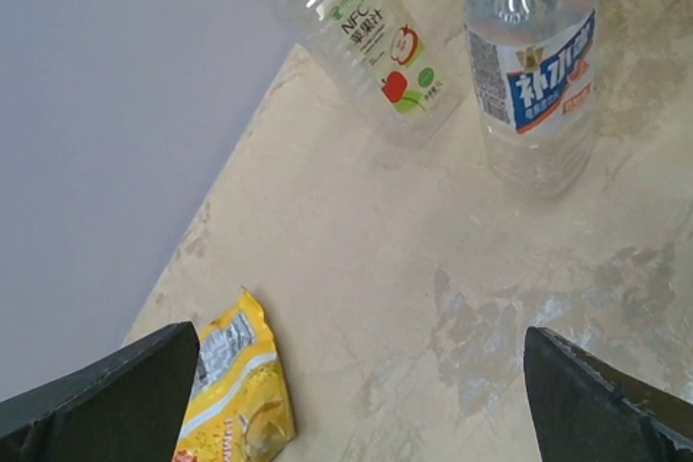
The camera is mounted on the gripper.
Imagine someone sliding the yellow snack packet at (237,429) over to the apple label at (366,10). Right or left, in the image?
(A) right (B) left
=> (A)
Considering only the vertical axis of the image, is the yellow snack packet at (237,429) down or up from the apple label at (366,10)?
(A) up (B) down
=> (B)
